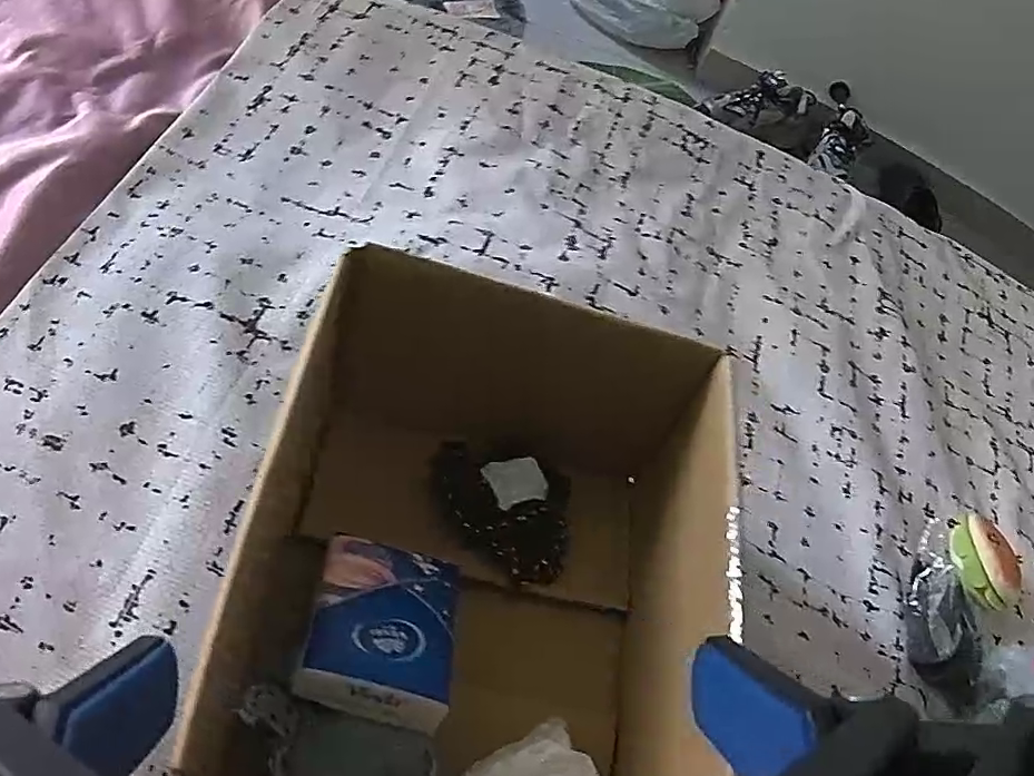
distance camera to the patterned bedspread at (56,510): 12.3 inches
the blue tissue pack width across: 1.9 inches
